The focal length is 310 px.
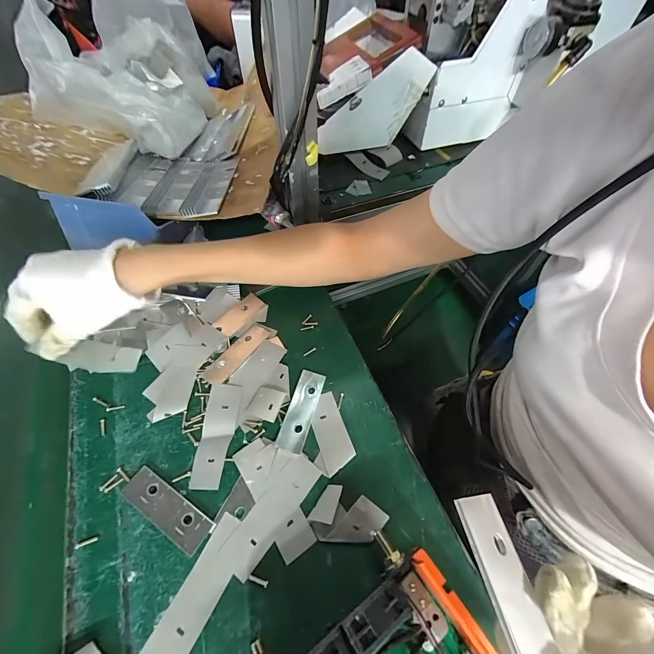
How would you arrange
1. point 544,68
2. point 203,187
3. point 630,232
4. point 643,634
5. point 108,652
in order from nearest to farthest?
point 643,634 < point 630,232 < point 108,652 < point 203,187 < point 544,68

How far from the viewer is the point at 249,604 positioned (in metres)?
0.22

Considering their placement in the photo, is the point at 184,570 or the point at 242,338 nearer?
the point at 184,570

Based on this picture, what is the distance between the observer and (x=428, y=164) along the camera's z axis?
1.679 feet

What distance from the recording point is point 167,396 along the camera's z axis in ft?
1.00

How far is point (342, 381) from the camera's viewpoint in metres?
0.32

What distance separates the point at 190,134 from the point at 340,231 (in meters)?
0.29

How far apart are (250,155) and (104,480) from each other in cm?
42.1

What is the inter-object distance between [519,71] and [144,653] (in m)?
0.76

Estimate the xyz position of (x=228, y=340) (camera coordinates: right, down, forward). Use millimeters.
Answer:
(-106, 14, 336)

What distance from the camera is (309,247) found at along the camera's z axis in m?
0.32

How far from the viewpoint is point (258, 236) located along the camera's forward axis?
12.45 inches

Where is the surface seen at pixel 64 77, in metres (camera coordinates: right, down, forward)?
(-0.321, -0.305, 0.380)

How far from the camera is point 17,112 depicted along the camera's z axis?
0.40 m

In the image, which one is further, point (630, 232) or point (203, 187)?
point (203, 187)

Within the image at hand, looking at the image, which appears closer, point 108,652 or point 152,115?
point 108,652

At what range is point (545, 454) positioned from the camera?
28.5cm

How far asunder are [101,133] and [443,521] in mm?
632

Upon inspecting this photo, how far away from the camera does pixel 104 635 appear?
0.702ft

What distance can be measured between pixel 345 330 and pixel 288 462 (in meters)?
0.15

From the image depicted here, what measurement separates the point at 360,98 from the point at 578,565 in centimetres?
50.8

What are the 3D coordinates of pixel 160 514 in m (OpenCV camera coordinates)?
(-0.133, 0.150, 0.248)

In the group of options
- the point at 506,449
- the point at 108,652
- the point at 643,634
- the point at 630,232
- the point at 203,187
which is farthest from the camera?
the point at 203,187
